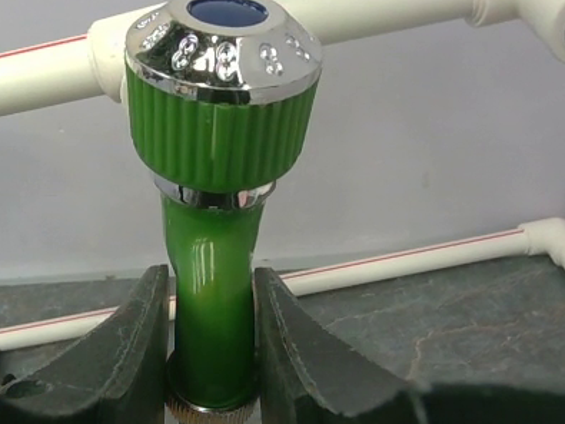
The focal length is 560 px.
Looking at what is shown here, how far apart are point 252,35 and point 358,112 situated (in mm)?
465

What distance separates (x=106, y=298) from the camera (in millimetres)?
651

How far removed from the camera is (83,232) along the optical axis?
0.67 m

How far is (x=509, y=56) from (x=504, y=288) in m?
0.23

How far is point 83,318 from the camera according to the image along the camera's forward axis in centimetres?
60.1

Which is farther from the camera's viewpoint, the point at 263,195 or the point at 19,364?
the point at 19,364

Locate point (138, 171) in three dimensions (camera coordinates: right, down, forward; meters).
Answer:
(-0.159, -0.045, 0.602)

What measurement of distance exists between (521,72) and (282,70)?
0.48 meters

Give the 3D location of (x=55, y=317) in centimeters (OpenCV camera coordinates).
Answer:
(-27.0, 12.5, 64.0)

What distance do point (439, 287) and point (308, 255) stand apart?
154 mm

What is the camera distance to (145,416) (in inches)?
3.41

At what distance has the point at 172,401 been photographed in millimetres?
124

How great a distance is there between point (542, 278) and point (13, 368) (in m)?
0.56

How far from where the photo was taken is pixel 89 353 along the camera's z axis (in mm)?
88

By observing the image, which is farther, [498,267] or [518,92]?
[498,267]

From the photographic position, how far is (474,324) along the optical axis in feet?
1.82

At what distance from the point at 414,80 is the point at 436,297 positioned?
217 mm

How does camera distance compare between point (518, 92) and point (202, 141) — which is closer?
point (202, 141)

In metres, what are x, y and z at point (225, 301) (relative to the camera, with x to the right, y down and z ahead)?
(-0.012, 0.019, 0.118)

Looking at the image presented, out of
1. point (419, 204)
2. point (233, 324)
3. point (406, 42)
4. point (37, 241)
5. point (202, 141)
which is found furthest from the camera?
point (37, 241)

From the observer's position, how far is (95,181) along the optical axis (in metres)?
0.61

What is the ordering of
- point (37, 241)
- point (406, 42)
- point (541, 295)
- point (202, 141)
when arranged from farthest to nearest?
1. point (37, 241)
2. point (541, 295)
3. point (406, 42)
4. point (202, 141)

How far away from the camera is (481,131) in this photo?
0.56m
